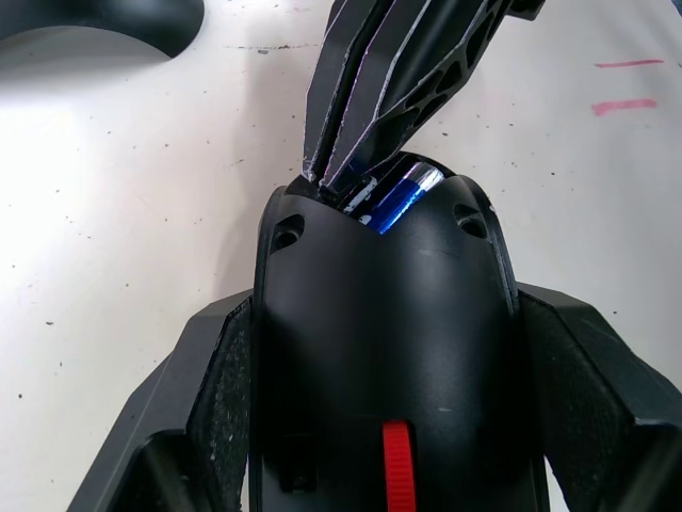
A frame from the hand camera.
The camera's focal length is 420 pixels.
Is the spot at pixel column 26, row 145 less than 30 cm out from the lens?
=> Yes.
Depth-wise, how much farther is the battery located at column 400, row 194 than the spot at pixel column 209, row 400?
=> Approx. 3 cm.
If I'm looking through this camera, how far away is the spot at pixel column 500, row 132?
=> Approx. 14 cm.
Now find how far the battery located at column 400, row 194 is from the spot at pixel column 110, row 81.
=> Approx. 13 cm.
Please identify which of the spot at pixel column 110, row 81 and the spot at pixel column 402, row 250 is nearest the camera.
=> The spot at pixel column 402, row 250.
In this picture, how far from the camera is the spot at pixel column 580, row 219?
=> Approx. 12 cm.
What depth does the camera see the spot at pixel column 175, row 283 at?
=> Approx. 12 cm.
